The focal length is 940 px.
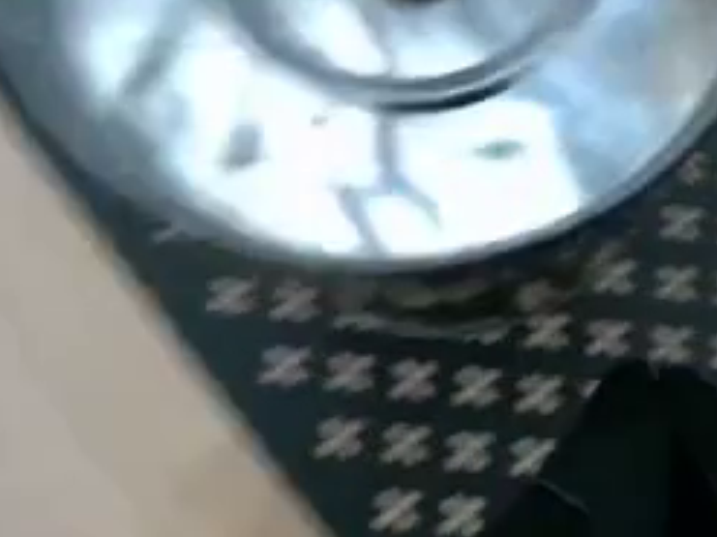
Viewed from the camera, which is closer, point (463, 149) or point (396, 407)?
point (463, 149)

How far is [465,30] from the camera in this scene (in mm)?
108

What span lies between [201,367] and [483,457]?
2.06 inches

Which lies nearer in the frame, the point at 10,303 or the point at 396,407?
the point at 396,407

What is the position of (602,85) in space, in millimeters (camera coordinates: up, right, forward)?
(21, 28, 105)

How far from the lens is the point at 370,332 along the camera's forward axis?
173mm

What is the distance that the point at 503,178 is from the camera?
0.347ft

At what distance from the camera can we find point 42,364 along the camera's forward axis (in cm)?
32.6

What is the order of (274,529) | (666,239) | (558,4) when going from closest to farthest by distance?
(558,4) < (666,239) < (274,529)

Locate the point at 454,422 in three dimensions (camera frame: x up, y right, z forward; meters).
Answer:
(-0.027, 0.017, 0.169)

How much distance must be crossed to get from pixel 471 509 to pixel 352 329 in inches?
1.51

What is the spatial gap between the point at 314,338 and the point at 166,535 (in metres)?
0.163

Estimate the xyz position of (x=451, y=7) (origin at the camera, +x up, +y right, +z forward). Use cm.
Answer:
(3.0, 1.1, 10.9)

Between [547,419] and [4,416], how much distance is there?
0.700 feet

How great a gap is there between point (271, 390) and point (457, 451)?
0.035 meters

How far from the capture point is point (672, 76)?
0.103 metres

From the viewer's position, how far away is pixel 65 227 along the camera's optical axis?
331 mm

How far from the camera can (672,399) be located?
91 mm

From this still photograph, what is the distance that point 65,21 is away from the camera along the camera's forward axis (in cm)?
11.7

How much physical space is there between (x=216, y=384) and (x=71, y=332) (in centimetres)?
16.3

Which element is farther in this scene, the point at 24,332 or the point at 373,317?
the point at 24,332

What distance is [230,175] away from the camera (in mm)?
112

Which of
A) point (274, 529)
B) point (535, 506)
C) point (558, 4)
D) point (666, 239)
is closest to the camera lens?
point (535, 506)
